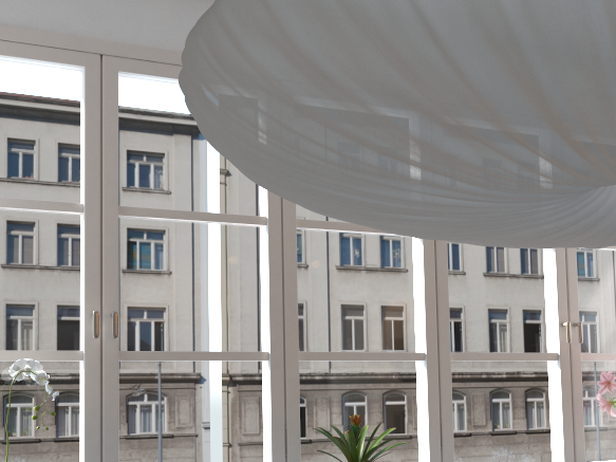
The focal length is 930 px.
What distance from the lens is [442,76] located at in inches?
40.6

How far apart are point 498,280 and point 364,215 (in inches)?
2059

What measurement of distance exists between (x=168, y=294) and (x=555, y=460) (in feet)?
103

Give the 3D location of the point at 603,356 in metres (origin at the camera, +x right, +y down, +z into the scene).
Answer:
(1.37, 0.58, 4.21)

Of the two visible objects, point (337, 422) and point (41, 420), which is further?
point (41, 420)

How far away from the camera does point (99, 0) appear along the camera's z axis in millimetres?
3639

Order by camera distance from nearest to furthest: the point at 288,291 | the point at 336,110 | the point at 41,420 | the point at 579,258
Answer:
the point at 336,110, the point at 288,291, the point at 579,258, the point at 41,420

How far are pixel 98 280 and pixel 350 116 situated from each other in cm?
242

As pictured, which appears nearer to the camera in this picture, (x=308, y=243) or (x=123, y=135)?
(x=308, y=243)

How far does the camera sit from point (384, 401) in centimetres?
5244

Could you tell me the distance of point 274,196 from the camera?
3739 millimetres

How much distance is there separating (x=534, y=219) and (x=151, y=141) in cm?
5857

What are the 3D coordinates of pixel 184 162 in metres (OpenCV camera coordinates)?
(-7.47, -4.11, 58.79)

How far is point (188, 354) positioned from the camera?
351cm

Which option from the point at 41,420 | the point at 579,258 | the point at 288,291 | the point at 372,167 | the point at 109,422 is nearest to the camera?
the point at 372,167

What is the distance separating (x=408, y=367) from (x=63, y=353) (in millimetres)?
50281

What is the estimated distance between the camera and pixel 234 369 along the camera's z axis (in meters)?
54.2

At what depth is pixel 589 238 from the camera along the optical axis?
5.53ft

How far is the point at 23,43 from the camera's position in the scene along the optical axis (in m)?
3.50

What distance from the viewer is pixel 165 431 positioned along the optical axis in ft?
183

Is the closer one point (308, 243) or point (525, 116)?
point (525, 116)

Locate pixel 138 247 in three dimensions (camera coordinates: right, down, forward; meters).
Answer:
(-10.20, 1.10, 58.13)

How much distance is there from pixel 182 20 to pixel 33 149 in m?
57.5
